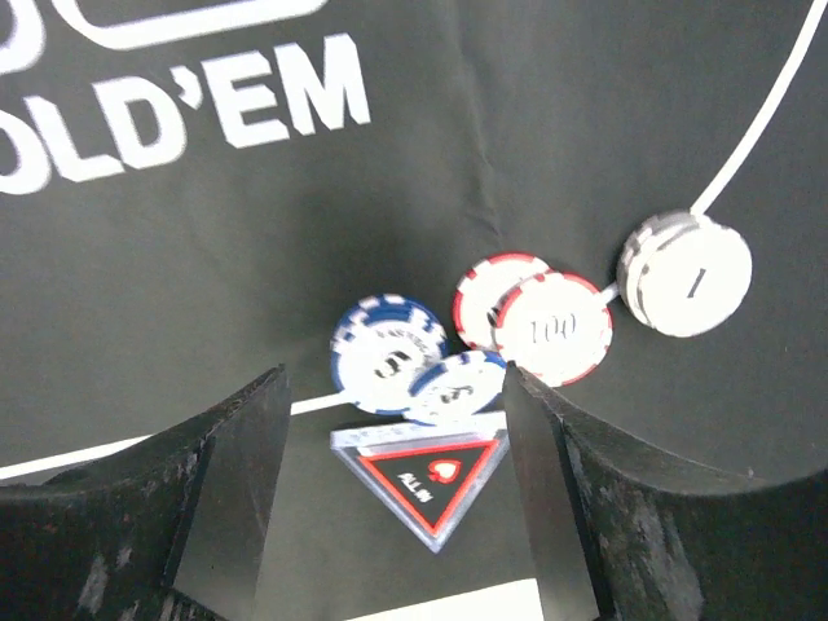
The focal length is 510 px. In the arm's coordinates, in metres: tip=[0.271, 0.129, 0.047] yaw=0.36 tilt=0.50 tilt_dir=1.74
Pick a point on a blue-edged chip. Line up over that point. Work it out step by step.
Blue-edged chip: at (461, 384)
Where the gripper would land: (391, 343)
Offset right in the picture: about 0.024 m
Offset up in the picture: about -0.016 m
Picture right, in the arm's axes = (cos(yaw), sin(yaw)) = (cos(0.36), sin(0.36)) = (0.936, 0.352)
Picture up, in the arm's axes = (-sin(yaw), cos(yaw)) = (-0.352, 0.936)
Move = offset right * picture right + offset up * picture up = 0.024 * (0.936, 0.352) + (-0.016) * (-0.352, 0.936) = (0.028, -0.007) m
Target = tip + move = (0.271, 0.129) + (0.028, -0.007) = (0.299, 0.122) m
Distance to move = sqrt(0.028^2 + (-0.007)^2) = 0.029 m
Already lined up (within 0.02 m)? 0.029 >= 0.02, so no
